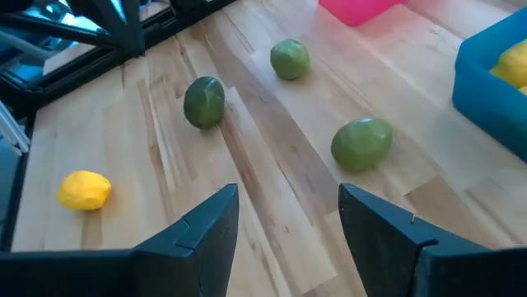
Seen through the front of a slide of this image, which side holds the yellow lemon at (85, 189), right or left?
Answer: left
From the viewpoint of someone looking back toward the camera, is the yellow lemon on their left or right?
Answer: right
